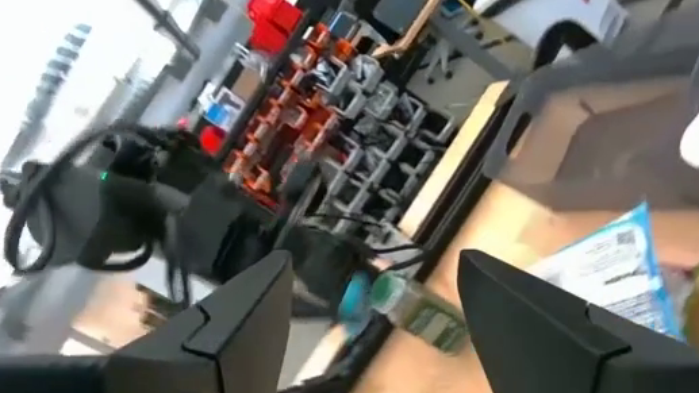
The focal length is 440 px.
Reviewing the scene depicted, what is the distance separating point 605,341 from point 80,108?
174.02 inches

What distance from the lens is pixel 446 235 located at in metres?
0.60

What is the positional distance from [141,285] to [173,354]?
4.95 m

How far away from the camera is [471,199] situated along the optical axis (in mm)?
600

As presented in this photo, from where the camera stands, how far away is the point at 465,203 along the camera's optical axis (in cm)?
60.0

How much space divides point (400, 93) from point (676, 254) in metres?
1.98

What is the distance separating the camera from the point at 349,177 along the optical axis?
222.9cm

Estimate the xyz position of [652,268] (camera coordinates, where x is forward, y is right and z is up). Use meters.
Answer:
(0.254, 0.172, -0.041)

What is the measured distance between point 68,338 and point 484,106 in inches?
193.65

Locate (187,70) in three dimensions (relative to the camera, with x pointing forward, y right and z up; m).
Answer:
(4.182, -1.585, 1.227)

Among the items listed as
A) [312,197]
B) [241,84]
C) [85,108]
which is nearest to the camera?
[312,197]

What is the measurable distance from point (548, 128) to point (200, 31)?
432.1 centimetres

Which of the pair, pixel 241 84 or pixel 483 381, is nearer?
pixel 483 381

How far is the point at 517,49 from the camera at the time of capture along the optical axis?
2.78 meters

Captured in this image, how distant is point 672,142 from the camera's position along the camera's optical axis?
0.978 feet

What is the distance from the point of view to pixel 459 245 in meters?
0.58

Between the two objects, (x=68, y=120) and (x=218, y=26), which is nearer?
(x=68, y=120)

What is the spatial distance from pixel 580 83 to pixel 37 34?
4025mm

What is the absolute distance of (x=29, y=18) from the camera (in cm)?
310.7

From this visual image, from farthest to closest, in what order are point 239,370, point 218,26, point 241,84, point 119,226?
point 218,26 → point 241,84 → point 119,226 → point 239,370

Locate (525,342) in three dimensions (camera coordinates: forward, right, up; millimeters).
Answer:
(78, 31, -26)

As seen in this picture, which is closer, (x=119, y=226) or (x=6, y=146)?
(x=119, y=226)

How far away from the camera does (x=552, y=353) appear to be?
0.230 feet
